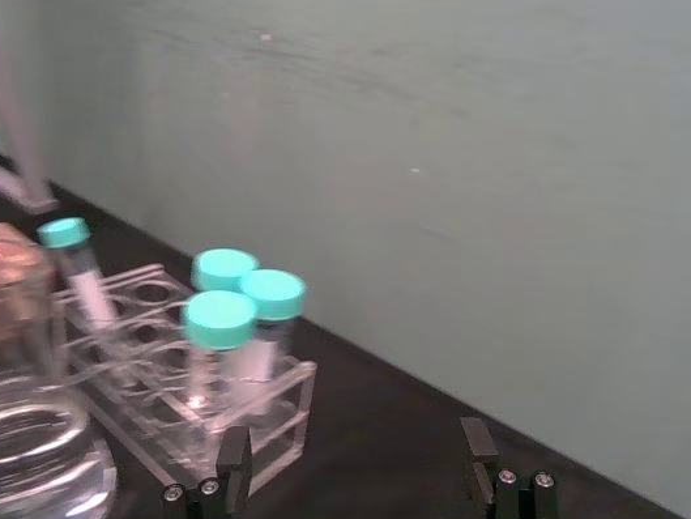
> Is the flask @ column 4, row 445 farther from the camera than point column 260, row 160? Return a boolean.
False
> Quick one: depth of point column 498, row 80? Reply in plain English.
Around 670 millimeters.
